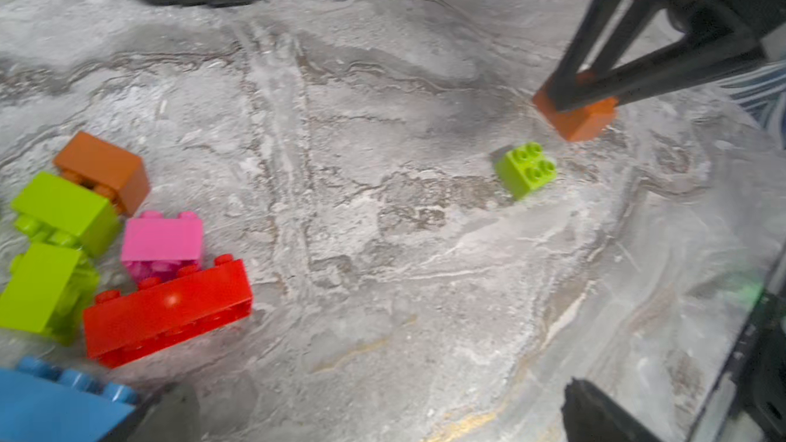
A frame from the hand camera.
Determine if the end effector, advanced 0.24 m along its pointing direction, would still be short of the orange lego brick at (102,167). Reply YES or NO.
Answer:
NO
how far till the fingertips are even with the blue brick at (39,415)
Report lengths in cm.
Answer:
2.7
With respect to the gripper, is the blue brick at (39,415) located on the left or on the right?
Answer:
left
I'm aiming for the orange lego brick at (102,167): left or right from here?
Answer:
left
